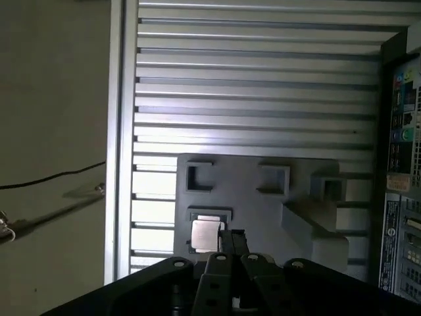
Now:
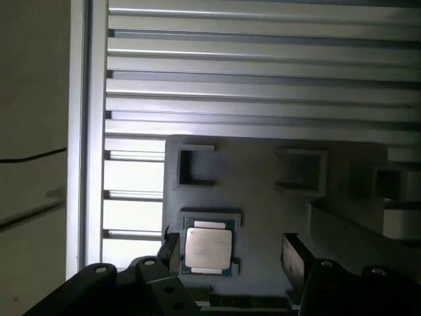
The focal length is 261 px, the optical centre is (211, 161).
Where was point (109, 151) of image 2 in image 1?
[136, 165]
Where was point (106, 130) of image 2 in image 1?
[134, 150]
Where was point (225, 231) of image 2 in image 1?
[220, 222]
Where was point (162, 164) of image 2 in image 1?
[175, 174]
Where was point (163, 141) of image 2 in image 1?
[175, 158]
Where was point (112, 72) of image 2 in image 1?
[139, 107]
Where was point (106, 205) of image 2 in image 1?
[134, 204]
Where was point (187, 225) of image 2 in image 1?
[193, 218]
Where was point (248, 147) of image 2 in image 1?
[237, 162]
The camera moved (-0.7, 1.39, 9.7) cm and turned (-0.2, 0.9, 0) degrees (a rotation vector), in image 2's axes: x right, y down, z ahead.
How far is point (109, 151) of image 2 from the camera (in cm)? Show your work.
Same point in image 1: (136, 165)
Lens distortion: small
Without the rotation = (136, 165) rotated by (0.2, -0.9, 0) degrees = (132, 164)
Shift in x = 132 − 109 = 23 px
Pixels from centre = 132 − 211 = -79 px
Depth = (focal length × move right − pixels from centre × move ahead) / shift = (261 × (-0.7) − (-79) × 9.7) / 23 = (-182.7 − (-766.3)) / 23 = 583.6 / 23 = 25.4 cm
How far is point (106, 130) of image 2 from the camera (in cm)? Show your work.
Same point in image 1: (134, 150)
Lens distortion: small
Without the rotation = (134, 150) rotated by (0.2, -0.9, 0) degrees = (130, 149)
Shift in x = 130 − 106 = 24 px
Pixels from centre = 130 − 211 = -81 px
Depth = (focal length × move right − pixels from centre × move ahead) / shift = (261 × (-0.7) − (-81) × 9.7) / 24 = (-182.7 − (-785.7)) / 24 = 603 / 24 = 25.1 cm
